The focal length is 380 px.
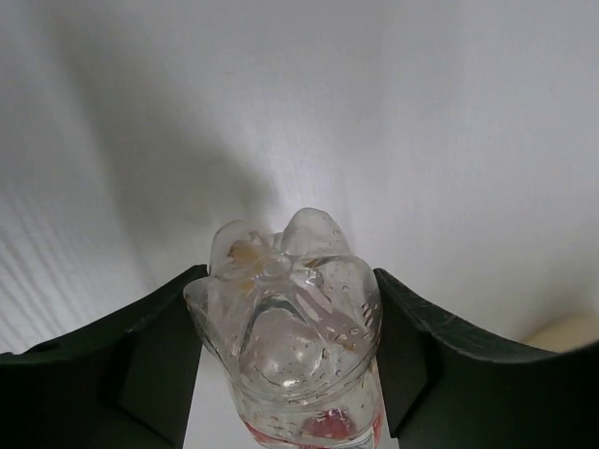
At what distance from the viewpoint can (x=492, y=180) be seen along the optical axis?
9.12 inches

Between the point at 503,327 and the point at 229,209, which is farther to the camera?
the point at 503,327

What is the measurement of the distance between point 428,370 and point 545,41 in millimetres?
214

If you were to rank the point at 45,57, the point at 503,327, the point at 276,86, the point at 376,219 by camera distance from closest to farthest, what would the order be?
the point at 45,57 < the point at 276,86 < the point at 376,219 < the point at 503,327

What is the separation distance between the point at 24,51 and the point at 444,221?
8.28 inches

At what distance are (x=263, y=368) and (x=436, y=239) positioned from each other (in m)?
0.15

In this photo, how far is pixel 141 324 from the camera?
89mm

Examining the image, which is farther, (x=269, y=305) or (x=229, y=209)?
(x=229, y=209)

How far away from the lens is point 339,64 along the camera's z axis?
0.534 feet

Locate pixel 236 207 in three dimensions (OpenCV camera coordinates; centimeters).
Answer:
(-2.7, -0.7, 16.8)

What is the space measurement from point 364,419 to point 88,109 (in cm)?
14.9

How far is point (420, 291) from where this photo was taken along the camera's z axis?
0.796 feet

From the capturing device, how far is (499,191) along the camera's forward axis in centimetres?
23.8

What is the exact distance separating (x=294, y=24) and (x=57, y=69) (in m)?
0.09

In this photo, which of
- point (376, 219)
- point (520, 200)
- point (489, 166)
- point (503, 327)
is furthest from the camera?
point (503, 327)

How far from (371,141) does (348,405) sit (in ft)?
0.39

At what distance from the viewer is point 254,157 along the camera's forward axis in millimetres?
163

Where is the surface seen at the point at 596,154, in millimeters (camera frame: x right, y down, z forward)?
(212, -50, 267)

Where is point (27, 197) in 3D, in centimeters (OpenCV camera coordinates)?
(-9.5, -0.9, 13.3)

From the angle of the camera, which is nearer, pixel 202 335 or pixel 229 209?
pixel 202 335

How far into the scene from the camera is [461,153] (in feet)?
0.70

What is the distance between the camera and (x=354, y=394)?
0.13 m

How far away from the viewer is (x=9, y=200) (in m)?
0.13
